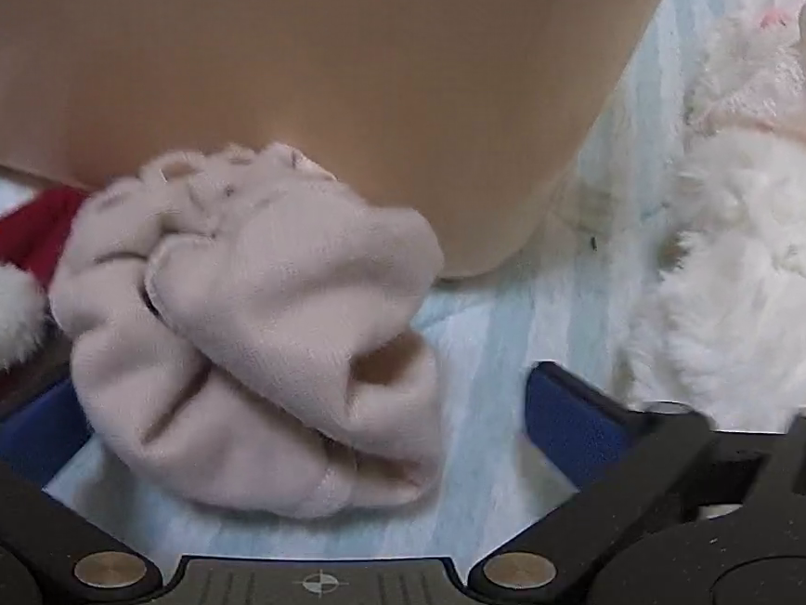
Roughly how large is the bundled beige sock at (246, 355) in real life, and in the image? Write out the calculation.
True size ≈ 7.5 cm
Edge pixels: (246, 151), (246, 508)
Apparent size = 508 - 151 = 357 px
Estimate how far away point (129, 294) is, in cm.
13.0
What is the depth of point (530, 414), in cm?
13.2
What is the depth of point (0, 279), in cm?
14.4
